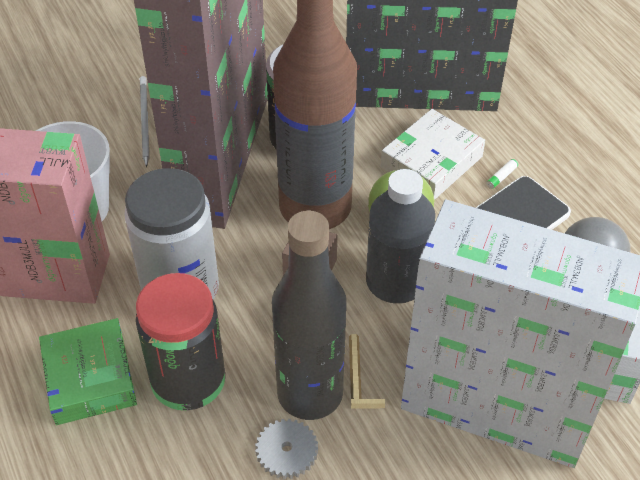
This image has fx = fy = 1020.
> Distance from camera to the point at (505, 169) minus distance to the jar seen at (180, 341): what is it?
Depth difference is 25.8 cm.
> Distance from camera to the pen seen at (144, 120) minus distance to the hex key seen at (357, 378): what is it?
Depth difference is 21.1 cm.
> Distance from camera to the point at (93, 203) minus distance to the point at (519, 355): what is it?
Depth difference is 16.6 cm.
> Find the distance between the jar seen at (180, 341) and the pen seen at (144, 120).
Straight line: 38.5 cm.
> distance from camera to the point at (378, 189)?
About 101.0 cm.
> How far away from the viewer does the point at (610, 149) sit?
Looks like 111.9 cm.
> Estimate depth: the point at (14, 377).
Approximately 93.3 cm.
> What's the camera depth reading for the point at (161, 365)?
85.2 cm.
